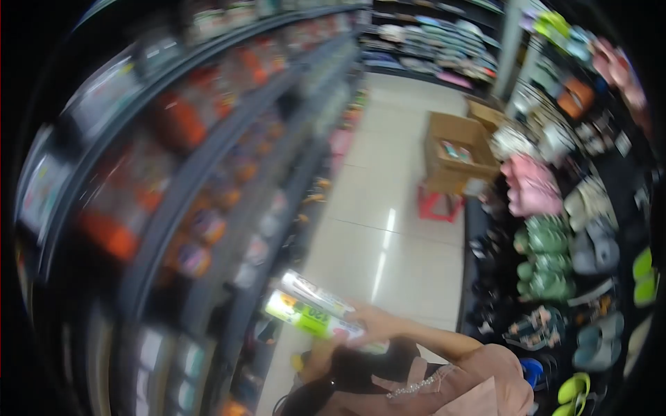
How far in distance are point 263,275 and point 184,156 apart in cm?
73.1

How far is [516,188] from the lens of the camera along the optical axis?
0.93m

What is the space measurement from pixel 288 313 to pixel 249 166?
2.056 ft

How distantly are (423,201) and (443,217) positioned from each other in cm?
20.7

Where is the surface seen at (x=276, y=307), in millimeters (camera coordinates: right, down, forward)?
(-117, 165, 357)

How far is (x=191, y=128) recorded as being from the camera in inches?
17.87

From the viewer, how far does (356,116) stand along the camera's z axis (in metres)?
1.97

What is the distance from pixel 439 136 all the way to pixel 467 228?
0.75 meters

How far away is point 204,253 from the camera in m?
0.61

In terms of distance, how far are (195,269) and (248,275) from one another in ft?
1.06

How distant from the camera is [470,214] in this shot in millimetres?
1502

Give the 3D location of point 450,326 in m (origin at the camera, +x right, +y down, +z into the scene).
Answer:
(0.752, 0.740, 1.181)

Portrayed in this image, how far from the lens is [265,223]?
3.191 feet

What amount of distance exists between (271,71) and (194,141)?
427mm

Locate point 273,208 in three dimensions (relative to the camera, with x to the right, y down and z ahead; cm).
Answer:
(-33.2, -4.7, 103.7)

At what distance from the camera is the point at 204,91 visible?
0.47 metres

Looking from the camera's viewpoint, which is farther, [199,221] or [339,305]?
[199,221]

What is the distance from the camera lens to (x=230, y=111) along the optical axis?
587 mm

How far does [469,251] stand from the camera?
1324mm
